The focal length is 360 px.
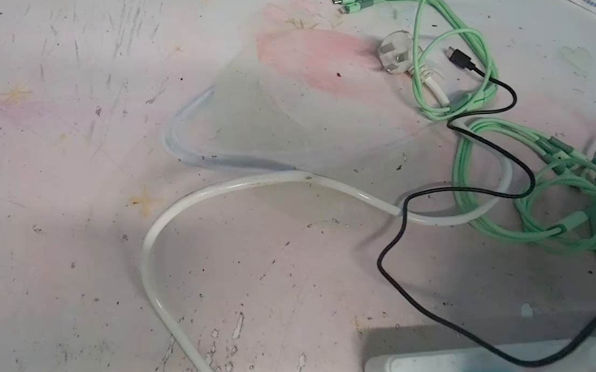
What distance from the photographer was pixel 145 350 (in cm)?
20.4

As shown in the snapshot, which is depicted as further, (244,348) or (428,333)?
(428,333)

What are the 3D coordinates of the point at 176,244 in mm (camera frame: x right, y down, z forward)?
(-86, 39, 241)

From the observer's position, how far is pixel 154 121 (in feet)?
0.923

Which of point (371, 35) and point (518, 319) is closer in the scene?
point (518, 319)

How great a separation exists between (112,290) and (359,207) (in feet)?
0.629

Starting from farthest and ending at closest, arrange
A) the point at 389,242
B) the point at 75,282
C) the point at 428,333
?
1. the point at 389,242
2. the point at 428,333
3. the point at 75,282

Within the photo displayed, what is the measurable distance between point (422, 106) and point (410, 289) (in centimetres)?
15.4

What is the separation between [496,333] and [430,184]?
11.2 cm

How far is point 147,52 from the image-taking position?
312mm

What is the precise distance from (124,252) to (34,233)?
0.062 m

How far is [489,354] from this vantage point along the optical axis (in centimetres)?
23.9

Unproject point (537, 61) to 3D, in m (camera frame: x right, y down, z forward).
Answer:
(0.233, -0.114, 0.444)

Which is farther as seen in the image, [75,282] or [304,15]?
[304,15]

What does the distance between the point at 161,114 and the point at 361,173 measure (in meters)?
0.169

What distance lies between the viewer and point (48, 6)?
12.03 inches

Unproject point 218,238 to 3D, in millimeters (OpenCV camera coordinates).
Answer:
(-58, 36, 252)

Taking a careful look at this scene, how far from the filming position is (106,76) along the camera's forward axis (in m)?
0.288

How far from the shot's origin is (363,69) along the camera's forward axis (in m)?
0.372

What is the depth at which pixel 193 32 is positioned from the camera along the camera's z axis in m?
0.337

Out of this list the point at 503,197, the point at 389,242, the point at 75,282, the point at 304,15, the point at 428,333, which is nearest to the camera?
the point at 75,282

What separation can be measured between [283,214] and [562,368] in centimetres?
16.7

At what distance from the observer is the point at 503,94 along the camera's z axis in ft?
1.336
